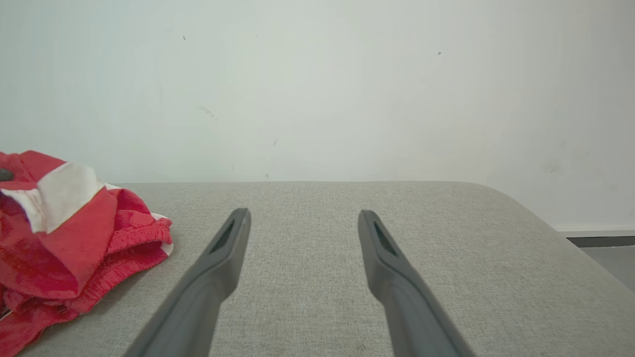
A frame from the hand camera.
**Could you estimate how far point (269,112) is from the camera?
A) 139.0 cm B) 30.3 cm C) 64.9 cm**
C

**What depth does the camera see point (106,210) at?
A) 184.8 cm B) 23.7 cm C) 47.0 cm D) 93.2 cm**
B

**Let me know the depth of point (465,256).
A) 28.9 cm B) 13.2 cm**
A

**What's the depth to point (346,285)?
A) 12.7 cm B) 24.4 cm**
B

